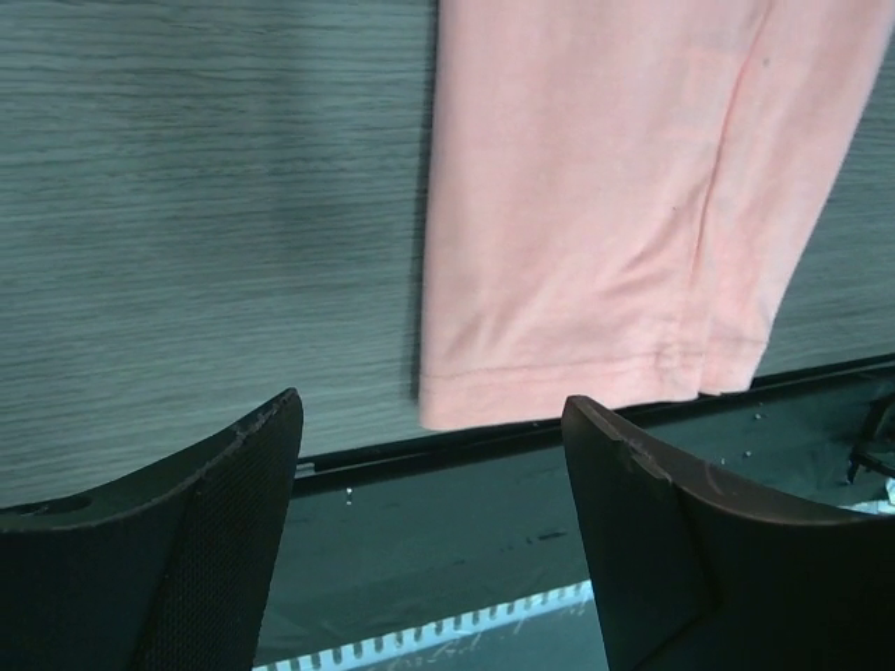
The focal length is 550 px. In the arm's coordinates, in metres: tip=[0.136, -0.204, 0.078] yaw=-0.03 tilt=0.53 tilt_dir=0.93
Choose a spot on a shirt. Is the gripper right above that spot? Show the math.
Shirt: at (616, 210)
Going straight down, the gripper lands at: (380, 312)
Offset right in the picture ≈ 0.092 m
Offset up in the picture ≈ 0.034 m
Picture right, in the arm's axes = (cos(yaw), sin(yaw)) = (cos(-0.03), sin(-0.03)) = (1.000, -0.030)
Picture up, in the arm's axes = (-sin(yaw), cos(yaw)) = (0.030, 1.000)
Move = offset right × picture right + offset up × picture up = 0.092 × (1.000, -0.030) + 0.034 × (0.030, 1.000) = (0.093, 0.031) m
New position = tip + move = (0.136, -0.204) + (0.093, 0.031) = (0.229, -0.173) m
Distance to move = √(0.093² + 0.031²) = 0.098 m
Lined up (within 0.02 m)? 0.098 ≥ 0.02, so no
